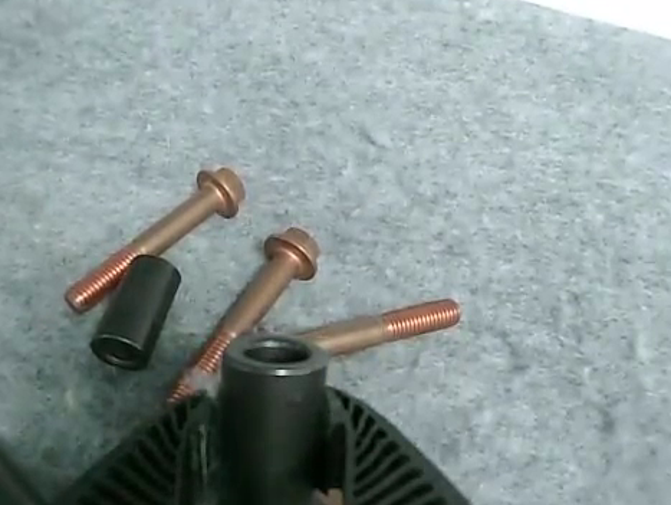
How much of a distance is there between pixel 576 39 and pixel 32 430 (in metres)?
0.336

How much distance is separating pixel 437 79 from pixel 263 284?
0.551ft

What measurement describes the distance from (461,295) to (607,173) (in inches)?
4.22

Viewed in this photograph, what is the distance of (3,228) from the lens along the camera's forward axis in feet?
0.745

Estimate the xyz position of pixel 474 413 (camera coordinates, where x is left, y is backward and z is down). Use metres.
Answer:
(-0.042, -0.198, 0.049)

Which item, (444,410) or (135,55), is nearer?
(444,410)

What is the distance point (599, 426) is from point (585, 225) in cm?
9.3

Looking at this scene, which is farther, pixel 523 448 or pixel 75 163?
pixel 75 163

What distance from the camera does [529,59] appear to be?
0.350 meters

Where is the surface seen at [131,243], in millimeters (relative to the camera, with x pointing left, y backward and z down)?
(70, -218, -3)

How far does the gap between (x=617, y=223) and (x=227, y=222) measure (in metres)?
0.156

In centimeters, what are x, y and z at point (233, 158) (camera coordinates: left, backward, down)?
(4.2, -26.6, -3.8)

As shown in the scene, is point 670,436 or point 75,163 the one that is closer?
point 670,436

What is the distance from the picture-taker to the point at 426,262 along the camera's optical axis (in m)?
0.239

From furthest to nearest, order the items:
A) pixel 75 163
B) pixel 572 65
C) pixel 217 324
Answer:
pixel 572 65, pixel 75 163, pixel 217 324

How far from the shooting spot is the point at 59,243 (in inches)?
8.84

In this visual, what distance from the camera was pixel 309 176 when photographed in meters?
0.265

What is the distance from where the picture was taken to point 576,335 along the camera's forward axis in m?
0.225

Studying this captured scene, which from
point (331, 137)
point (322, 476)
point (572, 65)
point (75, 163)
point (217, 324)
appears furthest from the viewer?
point (572, 65)

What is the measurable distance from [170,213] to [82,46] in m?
0.136

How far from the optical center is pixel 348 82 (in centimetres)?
31.6

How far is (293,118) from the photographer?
0.953 ft

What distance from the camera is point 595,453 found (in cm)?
19.4
